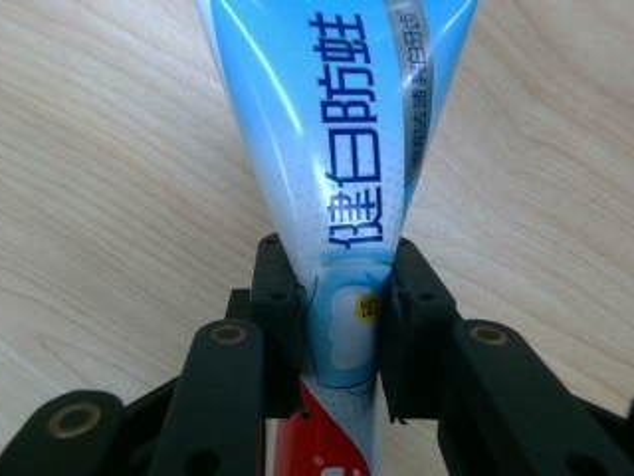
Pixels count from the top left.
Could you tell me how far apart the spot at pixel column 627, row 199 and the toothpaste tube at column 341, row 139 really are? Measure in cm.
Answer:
16.8 centimetres
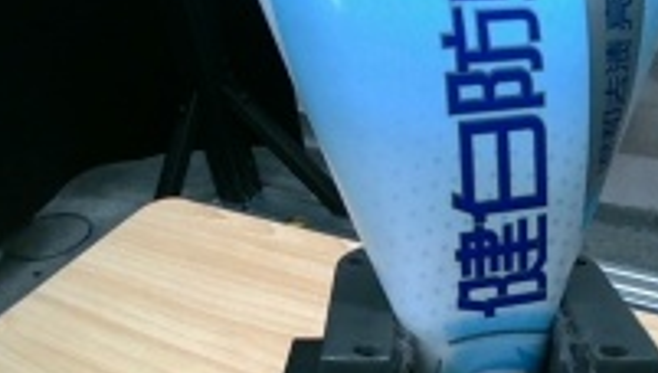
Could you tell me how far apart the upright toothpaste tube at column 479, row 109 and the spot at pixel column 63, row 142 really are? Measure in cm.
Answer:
174.2 centimetres
